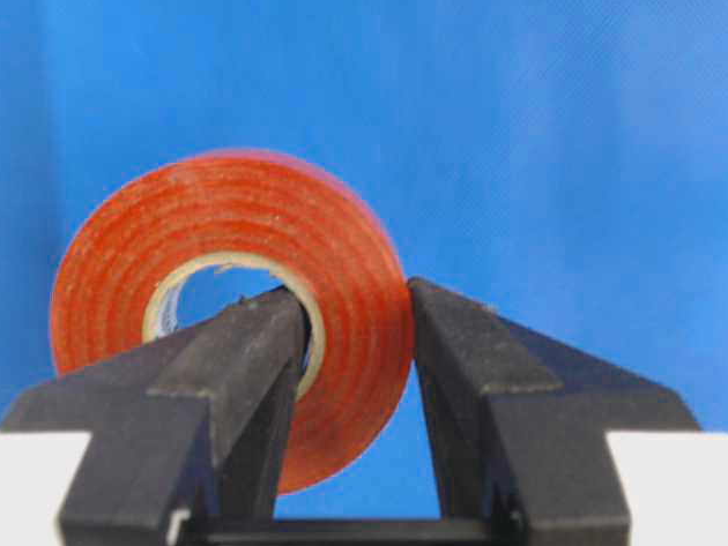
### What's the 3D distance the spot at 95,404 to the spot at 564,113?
7.0 inches

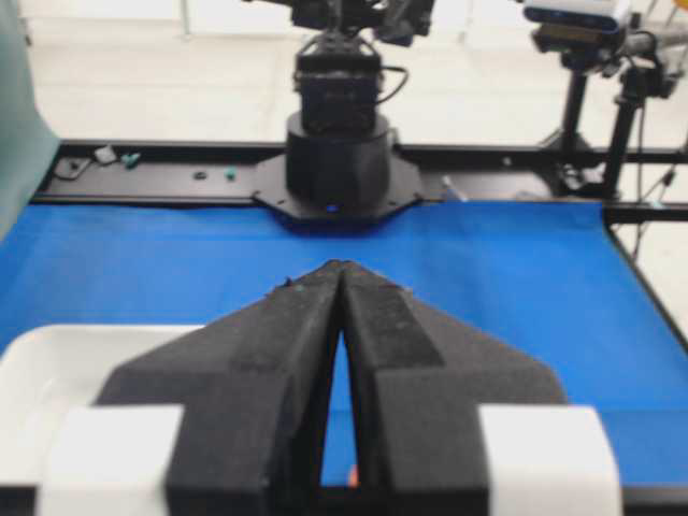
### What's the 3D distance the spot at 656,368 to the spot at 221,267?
23.4 inches

